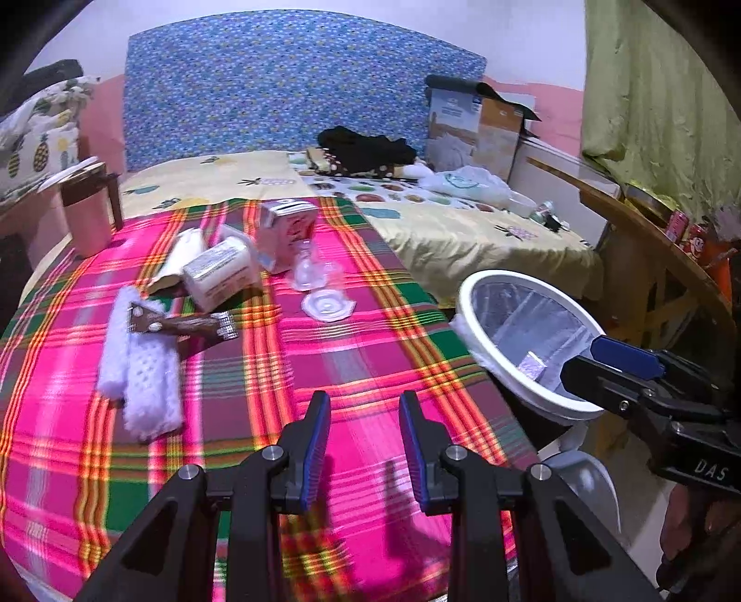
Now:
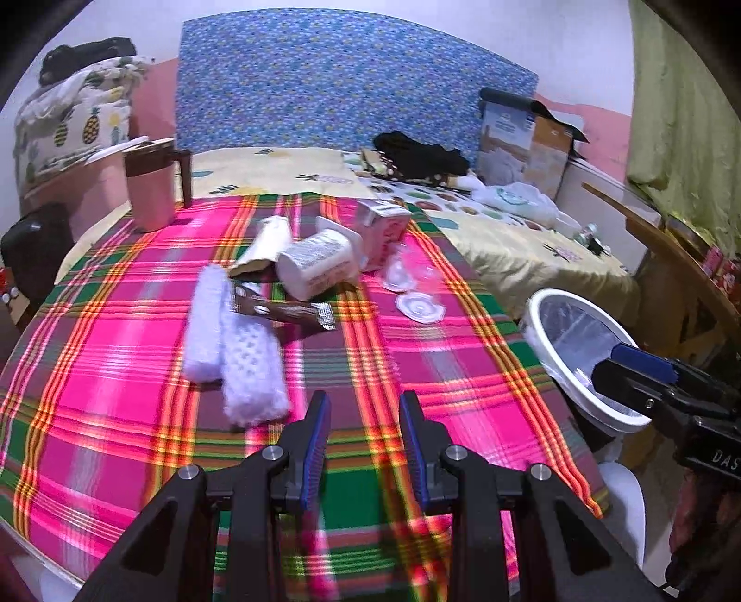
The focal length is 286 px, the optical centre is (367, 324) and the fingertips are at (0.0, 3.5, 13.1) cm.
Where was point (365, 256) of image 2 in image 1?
[271, 259]
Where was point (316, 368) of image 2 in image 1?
[212, 379]
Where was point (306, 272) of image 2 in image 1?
[203, 283]
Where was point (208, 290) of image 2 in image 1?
[120, 312]
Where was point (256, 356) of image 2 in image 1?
[148, 373]
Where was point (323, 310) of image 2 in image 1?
[224, 319]
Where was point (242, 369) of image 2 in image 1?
[137, 386]
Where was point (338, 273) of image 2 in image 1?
[240, 280]
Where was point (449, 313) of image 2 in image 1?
[360, 308]
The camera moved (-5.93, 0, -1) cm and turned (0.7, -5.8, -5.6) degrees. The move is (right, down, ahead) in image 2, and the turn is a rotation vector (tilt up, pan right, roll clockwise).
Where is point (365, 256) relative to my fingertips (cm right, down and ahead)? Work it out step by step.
Match in image 1: (271, 259)
Lens distortion: too large to triangulate
Depth ≈ 29.5 cm
Right of the camera = (x - centre x) × depth / focal length = (365 - 367) × 29.5 / 286 = -0.2 cm
Down from the camera = (y - centre y) × depth / focal length = (256 - 324) × 29.5 / 286 = -7.0 cm
From the fingertips = (right, down, depth) - fingertips = (-0.2, -7.0, 29.5) - (0.0, 3.5, 13.1) = (-0.2, -10.5, 16.4) cm
Would the fingertips close on that exact spot? no
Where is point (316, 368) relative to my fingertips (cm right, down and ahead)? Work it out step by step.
Match in image 1: (212, 379)
Lens distortion: too large to triangulate
Depth ≈ 20.3 cm
Right of the camera = (x - centre x) × depth / focal length = (316 - 367) × 20.3 / 286 = -3.6 cm
Down from the camera = (y - centre y) × depth / focal length = (368 - 324) × 20.3 / 286 = 3.1 cm
From the fingertips = (right, down, depth) - fingertips = (-3.6, 3.1, 20.3) - (0.0, 3.5, 13.1) = (-3.6, -0.4, 7.2) cm
Would the fingertips close on that exact spot? no
